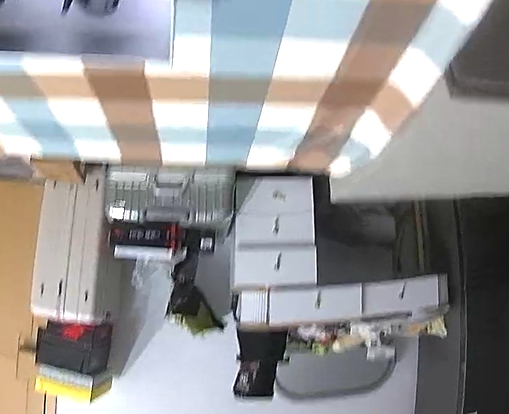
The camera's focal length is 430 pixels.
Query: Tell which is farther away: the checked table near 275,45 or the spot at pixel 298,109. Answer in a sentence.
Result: Of the checked table near 275,45 and the spot at pixel 298,109, the camera is farther from the spot at pixel 298,109.
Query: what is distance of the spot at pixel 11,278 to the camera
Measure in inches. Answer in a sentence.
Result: From the lens, the spot at pixel 11,278 is about 81.0 inches away.
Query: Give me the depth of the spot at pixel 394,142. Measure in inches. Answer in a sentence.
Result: Along the camera's viewing axis, the spot at pixel 394,142 is 19.3 inches out.
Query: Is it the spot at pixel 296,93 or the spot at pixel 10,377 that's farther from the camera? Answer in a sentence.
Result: Of the pair the spot at pixel 296,93 and the spot at pixel 10,377, the one farther out is the spot at pixel 10,377.
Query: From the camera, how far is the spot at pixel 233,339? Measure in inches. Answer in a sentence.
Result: In camera coordinates, the spot at pixel 233,339 has a depth of 83.3 inches.
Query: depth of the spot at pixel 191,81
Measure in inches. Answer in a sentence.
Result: Seen from the camera, the spot at pixel 191,81 lies at a depth of 16.6 inches.
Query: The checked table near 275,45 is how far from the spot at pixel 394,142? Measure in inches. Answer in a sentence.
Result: The 3D distance between the spot at pixel 394,142 and the checked table near 275,45 comes to 8.2 inches.
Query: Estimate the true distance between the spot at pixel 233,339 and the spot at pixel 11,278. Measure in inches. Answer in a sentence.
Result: In the real scene, the spot at pixel 233,339 and the spot at pixel 11,278 are separated by 47.9 inches, point to point.
